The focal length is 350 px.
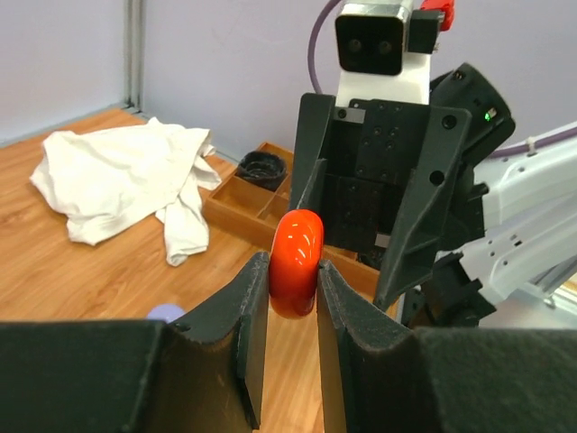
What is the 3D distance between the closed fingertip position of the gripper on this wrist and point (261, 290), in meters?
0.045

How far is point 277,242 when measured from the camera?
143 millimetres

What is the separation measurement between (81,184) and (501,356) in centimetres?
59.6

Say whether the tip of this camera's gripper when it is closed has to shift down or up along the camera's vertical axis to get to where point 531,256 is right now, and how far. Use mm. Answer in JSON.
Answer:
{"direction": "down", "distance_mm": 24}

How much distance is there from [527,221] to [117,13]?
829 mm

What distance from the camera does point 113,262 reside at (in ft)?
1.572

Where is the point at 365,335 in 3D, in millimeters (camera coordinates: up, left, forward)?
(-23, -14, 69)

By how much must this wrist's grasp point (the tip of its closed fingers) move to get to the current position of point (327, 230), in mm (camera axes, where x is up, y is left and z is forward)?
(11, -24, 96)

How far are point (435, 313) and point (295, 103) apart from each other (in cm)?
49.5

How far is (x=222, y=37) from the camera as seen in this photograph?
2.349 feet

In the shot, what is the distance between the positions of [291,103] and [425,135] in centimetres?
58.1

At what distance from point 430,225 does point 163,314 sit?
34.1 cm

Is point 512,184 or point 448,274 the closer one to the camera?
point 512,184

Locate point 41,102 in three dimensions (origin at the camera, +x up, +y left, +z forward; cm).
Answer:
(22.0, 47.3, 65.3)

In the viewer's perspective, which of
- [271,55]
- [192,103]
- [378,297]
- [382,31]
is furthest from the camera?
[192,103]

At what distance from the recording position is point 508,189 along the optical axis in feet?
1.033

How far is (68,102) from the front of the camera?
70.7 centimetres

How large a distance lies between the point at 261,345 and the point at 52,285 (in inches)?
16.90

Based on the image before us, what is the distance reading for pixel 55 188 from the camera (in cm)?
50.7

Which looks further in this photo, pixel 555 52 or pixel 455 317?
pixel 555 52

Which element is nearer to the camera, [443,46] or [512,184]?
[512,184]

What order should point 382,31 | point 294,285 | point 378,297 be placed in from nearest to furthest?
point 294,285, point 378,297, point 382,31

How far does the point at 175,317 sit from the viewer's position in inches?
16.64

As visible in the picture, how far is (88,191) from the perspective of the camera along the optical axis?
0.514 meters

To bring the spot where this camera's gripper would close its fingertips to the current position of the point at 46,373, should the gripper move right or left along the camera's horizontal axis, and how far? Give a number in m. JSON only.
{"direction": "left", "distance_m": 0.021}

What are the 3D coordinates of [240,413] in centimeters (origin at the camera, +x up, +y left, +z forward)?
(-4.1, 1.1, 7.4)

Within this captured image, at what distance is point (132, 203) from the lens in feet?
1.819
